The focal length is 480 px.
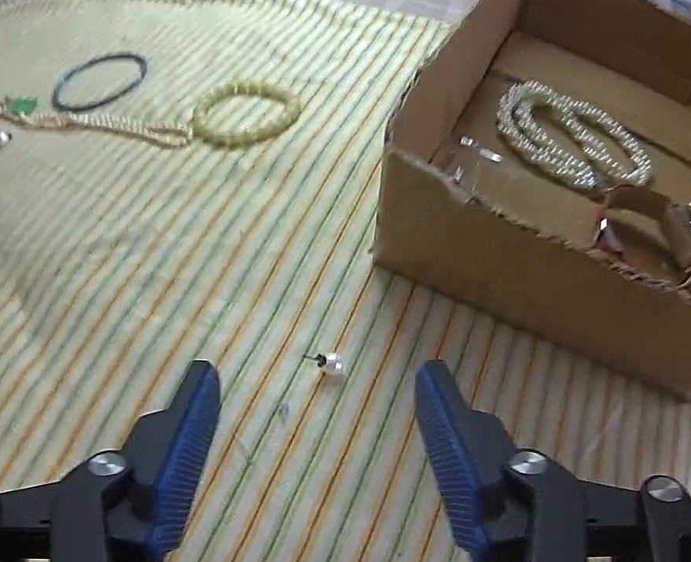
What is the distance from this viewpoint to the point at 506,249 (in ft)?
0.484

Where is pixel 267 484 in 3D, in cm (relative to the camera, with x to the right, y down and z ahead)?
(-2.6, 6.9, 15.1)

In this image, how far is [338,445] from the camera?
0.524 feet

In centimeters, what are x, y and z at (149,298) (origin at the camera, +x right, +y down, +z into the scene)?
(-8.2, 0.8, 18.9)

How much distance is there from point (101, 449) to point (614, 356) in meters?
0.197

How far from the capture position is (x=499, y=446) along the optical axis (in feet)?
0.277

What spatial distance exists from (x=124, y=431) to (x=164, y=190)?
0.387 feet

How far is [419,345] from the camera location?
182mm

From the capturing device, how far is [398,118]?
0.526 ft

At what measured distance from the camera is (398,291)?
0.639 ft

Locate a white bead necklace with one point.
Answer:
[570,139]

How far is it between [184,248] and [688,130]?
1.070 ft

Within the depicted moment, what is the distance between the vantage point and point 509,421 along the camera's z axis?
16.5cm

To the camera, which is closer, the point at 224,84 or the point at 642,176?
the point at 642,176

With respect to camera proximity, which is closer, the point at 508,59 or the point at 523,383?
the point at 523,383

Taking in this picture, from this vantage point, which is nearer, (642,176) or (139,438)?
(139,438)

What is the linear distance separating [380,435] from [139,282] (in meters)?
0.118

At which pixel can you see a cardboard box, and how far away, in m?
(554, 268), 0.142 m

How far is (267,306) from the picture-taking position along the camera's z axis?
190mm
